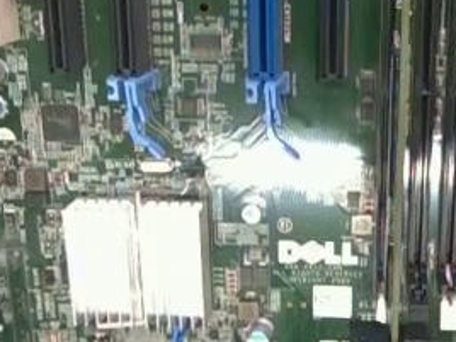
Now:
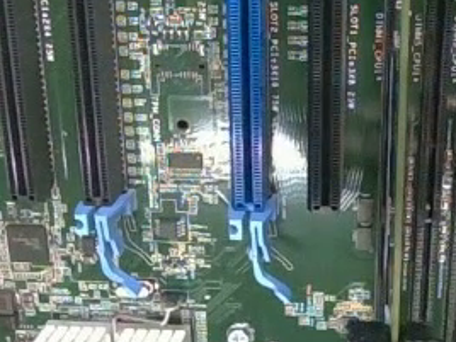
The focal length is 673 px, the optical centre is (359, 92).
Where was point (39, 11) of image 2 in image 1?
out of view
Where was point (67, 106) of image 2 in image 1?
out of view
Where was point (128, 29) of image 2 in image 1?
out of view
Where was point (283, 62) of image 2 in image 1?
out of view
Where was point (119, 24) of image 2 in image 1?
out of view
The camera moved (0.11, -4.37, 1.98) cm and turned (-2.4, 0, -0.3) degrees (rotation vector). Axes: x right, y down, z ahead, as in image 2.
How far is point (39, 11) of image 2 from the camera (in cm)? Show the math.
Same point in image 1: out of view, so can't triangulate
Estimated depth ≈ 17.5 cm
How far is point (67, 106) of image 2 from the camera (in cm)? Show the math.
Same point in image 1: out of view, so can't triangulate
Estimated depth ≈ 18.3 cm
